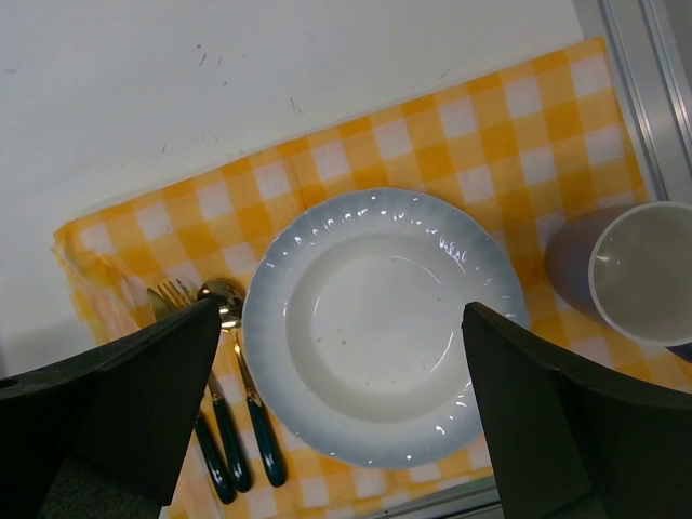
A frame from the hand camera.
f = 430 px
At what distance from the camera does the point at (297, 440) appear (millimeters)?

About 353 mm.

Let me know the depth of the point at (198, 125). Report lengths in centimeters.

Around 35.0 cm.

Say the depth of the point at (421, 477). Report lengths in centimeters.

I'd estimate 33.5 cm.

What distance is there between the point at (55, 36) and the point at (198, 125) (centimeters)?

It comes to 14.6 cm.

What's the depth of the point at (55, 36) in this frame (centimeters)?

The point at (55, 36) sits about 35.4 cm away.

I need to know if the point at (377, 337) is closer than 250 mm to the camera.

No

